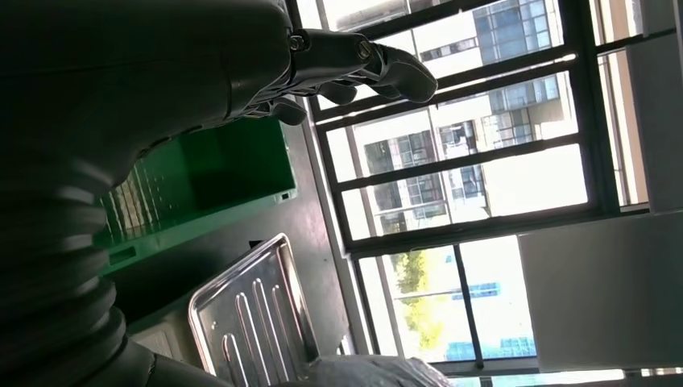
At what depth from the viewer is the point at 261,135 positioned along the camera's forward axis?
21.13 inches

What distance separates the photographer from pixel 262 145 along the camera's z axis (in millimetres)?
536
